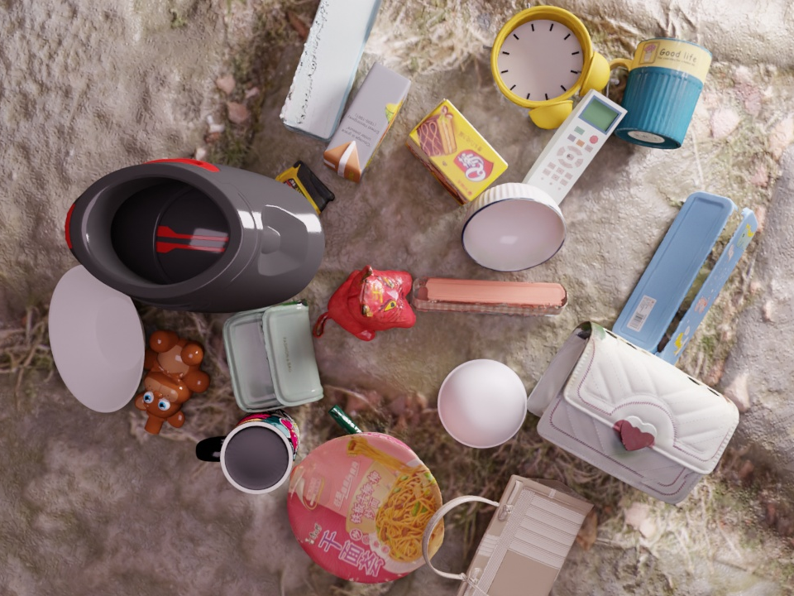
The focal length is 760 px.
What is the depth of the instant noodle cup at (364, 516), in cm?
89.3
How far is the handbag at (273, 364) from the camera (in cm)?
90.4
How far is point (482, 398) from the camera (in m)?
0.896
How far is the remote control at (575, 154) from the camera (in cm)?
88.9
